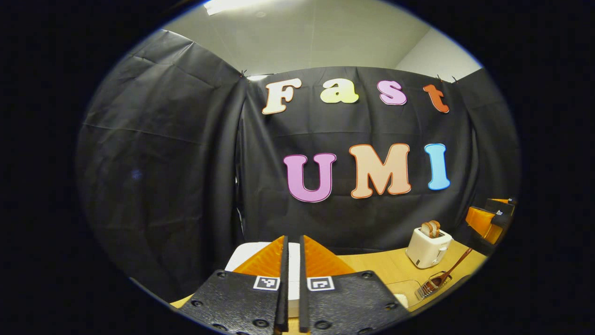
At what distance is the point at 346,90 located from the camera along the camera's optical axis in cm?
78.6

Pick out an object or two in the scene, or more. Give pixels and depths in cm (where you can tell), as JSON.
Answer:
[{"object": "wooden worktop", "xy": [377, 266], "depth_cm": 42.0}, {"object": "white toaster", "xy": [428, 248]}, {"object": "holder", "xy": [434, 288]}, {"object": "rice cooker", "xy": [245, 254]}]

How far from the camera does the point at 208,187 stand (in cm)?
66.9

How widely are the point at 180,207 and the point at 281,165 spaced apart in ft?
1.93

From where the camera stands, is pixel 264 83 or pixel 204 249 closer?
pixel 204 249

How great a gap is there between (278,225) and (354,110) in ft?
2.84

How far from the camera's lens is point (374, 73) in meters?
0.76

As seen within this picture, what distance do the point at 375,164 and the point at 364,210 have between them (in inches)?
10.52

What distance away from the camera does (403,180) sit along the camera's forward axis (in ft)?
2.10

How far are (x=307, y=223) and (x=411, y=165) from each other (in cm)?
67.3

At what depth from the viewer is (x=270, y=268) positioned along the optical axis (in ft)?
0.26

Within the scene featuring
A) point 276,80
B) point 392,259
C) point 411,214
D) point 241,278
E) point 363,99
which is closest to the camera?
point 241,278

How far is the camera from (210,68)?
1.958 ft

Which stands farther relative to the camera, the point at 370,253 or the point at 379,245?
the point at 379,245

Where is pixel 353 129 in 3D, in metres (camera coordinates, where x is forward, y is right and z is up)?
(0.750, 0.302, 0.235)

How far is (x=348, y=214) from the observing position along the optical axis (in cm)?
71.4

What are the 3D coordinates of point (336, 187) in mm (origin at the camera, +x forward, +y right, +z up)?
(746, 198, -116)

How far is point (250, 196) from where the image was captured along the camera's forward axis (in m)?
0.85
